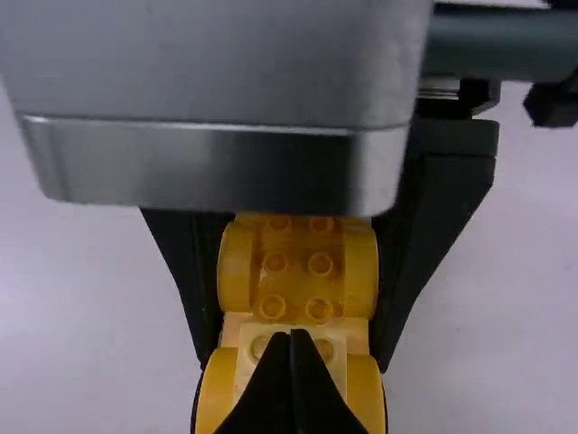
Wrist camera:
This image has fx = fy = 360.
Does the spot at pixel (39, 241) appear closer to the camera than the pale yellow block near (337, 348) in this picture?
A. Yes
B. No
B.
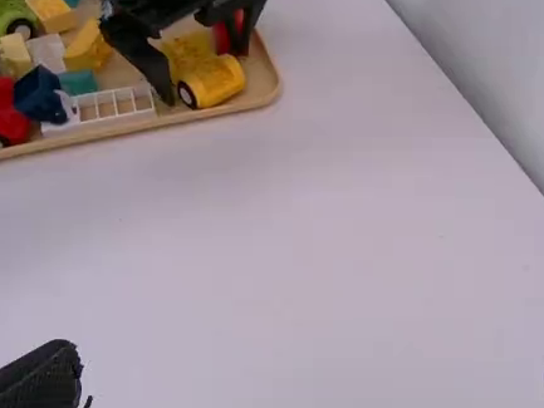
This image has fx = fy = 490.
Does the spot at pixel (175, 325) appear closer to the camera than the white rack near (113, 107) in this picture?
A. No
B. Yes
B.
